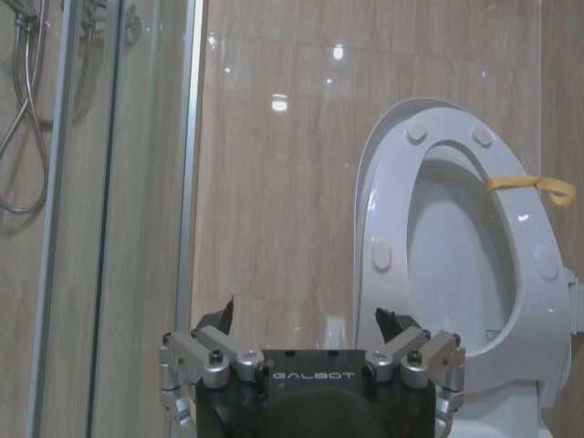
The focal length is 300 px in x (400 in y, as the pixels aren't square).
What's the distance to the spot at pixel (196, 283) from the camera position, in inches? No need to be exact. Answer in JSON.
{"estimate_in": 32}

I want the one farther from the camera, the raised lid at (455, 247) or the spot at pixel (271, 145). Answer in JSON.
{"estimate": "spot at pixel (271, 145)"}

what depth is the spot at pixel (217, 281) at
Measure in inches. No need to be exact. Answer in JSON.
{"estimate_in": 32}

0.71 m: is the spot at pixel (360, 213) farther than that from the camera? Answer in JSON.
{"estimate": false}

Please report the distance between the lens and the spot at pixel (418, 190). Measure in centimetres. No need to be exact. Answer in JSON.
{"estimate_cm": 61}

